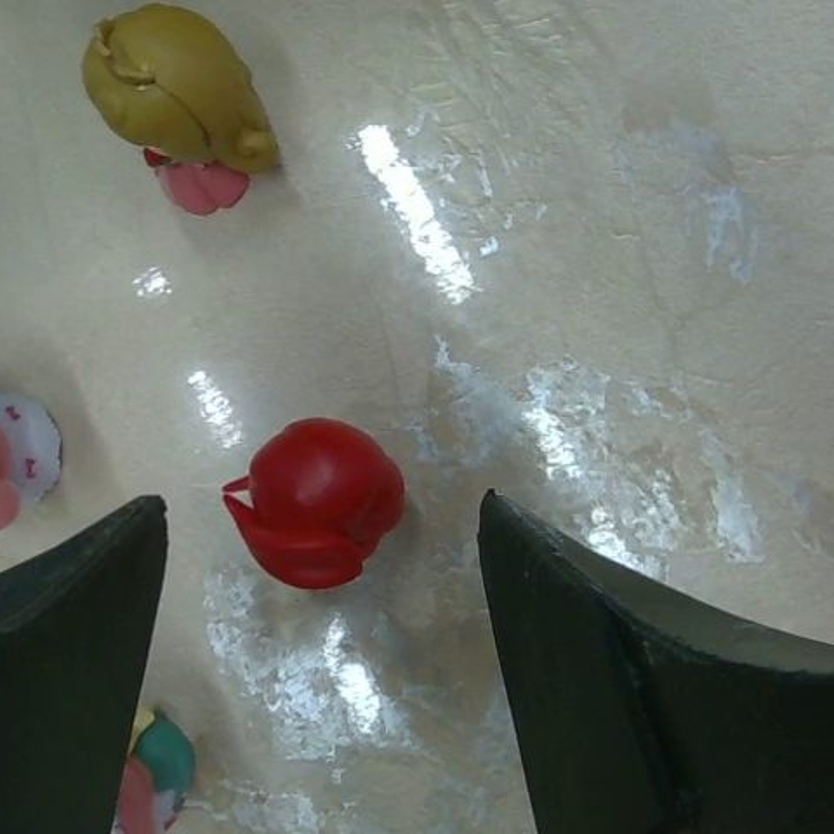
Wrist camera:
(1) how wide would u say the red toy at (325, 487) is
No need to be exact.
Solution: 3 cm
(2) Give the 3D distance separating the red toy at (325, 487) and the yellow-brown toy at (167, 82). No need to be exact.
Solution: 10 cm
